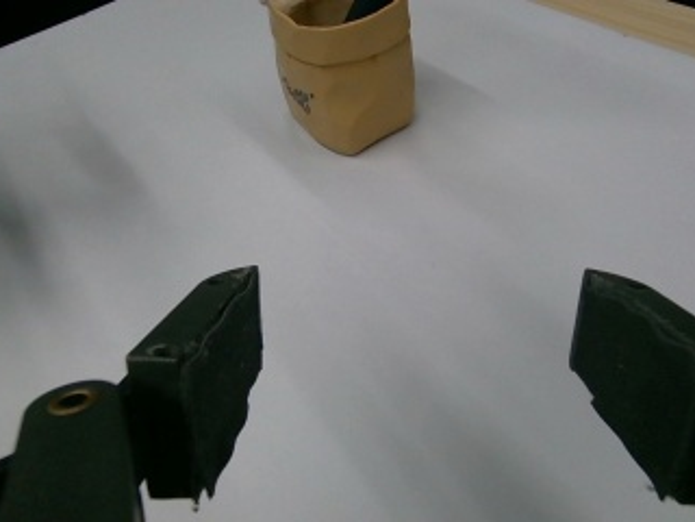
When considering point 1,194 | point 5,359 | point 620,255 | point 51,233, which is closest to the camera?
point 620,255

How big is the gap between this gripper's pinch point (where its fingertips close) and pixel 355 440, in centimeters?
9.4

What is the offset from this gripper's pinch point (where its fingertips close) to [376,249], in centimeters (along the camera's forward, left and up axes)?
(12.0, 0.0, 1.2)

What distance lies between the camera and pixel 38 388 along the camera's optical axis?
0.738 feet

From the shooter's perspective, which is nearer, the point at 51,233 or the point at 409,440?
the point at 409,440

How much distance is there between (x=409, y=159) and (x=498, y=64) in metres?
0.104

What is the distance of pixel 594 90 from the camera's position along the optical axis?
0.895 feet

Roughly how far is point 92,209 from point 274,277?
13.8cm

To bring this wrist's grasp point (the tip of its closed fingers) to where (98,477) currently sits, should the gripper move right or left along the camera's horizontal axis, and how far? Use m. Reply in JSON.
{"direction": "left", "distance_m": 0.041}

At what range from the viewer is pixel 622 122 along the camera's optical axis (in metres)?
0.252

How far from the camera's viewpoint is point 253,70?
1.153ft

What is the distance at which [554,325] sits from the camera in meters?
0.191

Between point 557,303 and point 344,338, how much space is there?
9.3 centimetres

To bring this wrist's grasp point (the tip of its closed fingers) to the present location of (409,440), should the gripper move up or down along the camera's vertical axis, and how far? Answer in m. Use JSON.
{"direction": "down", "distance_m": 0.061}

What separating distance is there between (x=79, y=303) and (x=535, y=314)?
0.737ft

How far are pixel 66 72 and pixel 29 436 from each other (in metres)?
0.430

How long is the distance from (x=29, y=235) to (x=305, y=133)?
17.6 centimetres

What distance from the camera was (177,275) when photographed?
0.249 meters

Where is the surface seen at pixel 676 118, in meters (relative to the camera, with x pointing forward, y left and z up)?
(0.248, -0.181, 0.078)

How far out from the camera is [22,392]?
0.739 ft

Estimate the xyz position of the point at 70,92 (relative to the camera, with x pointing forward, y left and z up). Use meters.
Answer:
(0.380, 0.217, 0.133)

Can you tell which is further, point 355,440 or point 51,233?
point 51,233

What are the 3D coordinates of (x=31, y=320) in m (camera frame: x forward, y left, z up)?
(0.250, 0.162, -0.031)

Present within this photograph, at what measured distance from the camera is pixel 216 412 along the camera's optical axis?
0.077 metres

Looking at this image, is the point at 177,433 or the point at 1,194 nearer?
the point at 177,433

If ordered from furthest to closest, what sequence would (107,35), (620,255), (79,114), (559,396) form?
(107,35)
(79,114)
(620,255)
(559,396)

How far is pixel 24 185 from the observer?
0.319 metres
